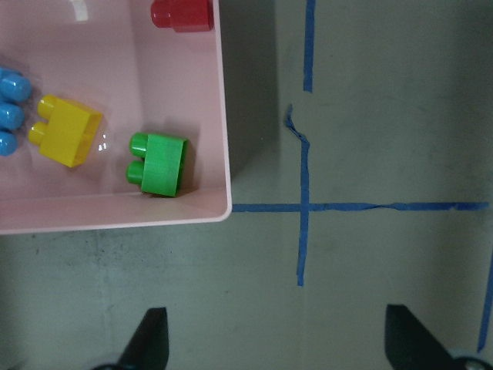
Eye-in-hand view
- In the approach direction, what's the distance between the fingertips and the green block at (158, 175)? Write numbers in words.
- Two hundred thirty-five millimetres
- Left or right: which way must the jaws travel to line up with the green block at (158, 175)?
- Left
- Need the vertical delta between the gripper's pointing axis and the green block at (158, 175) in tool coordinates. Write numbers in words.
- Forty-three millimetres up
